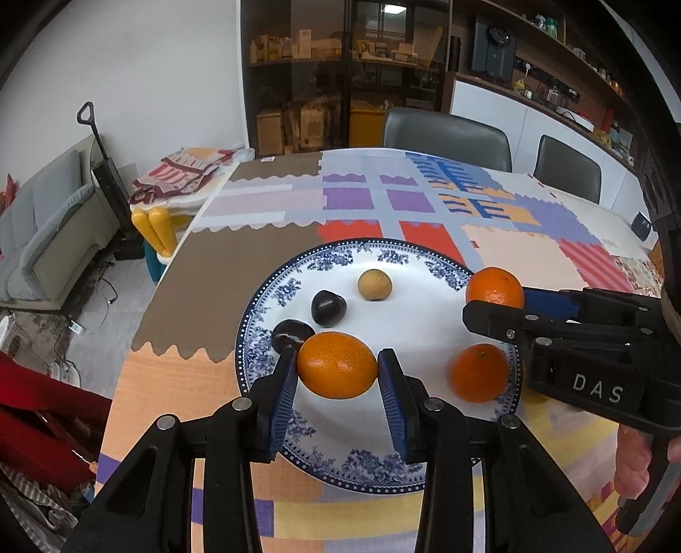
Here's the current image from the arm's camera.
Input: what's the real distance the tan fruit at pixel <375, 286> to the plate at pixel <298, 272>
No need to be exact.
Output: Around 7 cm, point to point.
Input: Can I get the width of the tan fruit at pixel <375, 286>? No need to be exact.
Output: 3 cm wide.
Input: Estimate depth: the tan fruit at pixel <375, 286>. No need to be exact.
Output: I'd say 20 cm.
